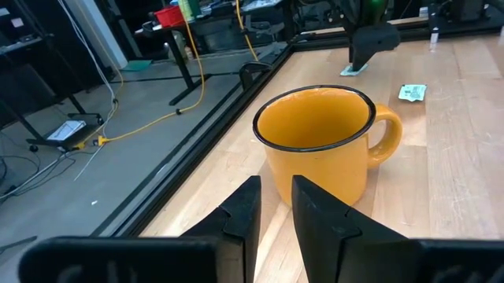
end effector tip to the orange mug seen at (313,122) distance (mm): 196
